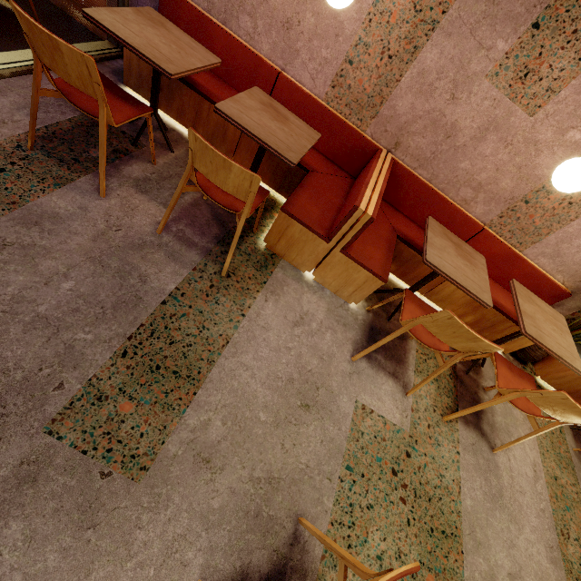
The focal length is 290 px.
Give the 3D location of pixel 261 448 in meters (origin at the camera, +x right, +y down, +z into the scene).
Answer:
(-0.16, 0.90, 1.67)

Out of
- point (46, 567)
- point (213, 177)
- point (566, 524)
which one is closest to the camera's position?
point (46, 567)

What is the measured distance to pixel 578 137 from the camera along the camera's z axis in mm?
2250

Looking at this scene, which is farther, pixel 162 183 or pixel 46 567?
pixel 162 183

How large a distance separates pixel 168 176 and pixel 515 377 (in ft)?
10.8

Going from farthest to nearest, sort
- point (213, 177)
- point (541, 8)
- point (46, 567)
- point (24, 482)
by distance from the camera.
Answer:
point (541, 8)
point (213, 177)
point (24, 482)
point (46, 567)

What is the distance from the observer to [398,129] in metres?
2.64

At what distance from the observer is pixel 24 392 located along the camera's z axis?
4.39 feet

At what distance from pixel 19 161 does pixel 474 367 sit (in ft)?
13.2

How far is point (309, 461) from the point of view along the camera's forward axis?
5.72ft

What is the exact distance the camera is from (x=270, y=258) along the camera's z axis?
8.13ft

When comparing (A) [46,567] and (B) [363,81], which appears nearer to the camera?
(A) [46,567]

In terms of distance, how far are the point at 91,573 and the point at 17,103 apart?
2948 mm

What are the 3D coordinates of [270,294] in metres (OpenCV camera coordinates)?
(-0.16, 0.03, 2.27)

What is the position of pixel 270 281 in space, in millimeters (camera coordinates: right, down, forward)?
(-157, -70, 2342)

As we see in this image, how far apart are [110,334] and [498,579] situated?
2888 mm

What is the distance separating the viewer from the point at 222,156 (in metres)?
1.51

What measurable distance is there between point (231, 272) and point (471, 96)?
2.36 metres

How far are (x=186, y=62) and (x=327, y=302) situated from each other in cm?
204

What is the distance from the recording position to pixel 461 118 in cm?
243

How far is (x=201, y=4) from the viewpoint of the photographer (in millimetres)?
2535

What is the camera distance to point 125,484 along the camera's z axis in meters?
1.33

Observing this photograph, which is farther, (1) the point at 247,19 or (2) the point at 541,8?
(1) the point at 247,19
